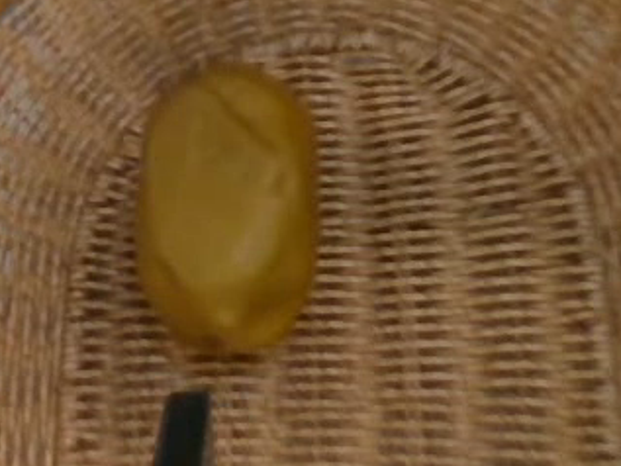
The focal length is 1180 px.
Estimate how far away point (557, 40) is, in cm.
37.8
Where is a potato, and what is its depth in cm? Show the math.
Location: (228, 212)
Opposite edges: (227, 63), (227, 355)
Size in the image = 355 - 63 = 292 px
Physical size ≈ 8.8 cm
Distance = focal length · physical size / size in the image = 1180 · 8.8 / 292 = 35.6 cm
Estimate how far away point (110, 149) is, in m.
0.406
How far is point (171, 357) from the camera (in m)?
0.377
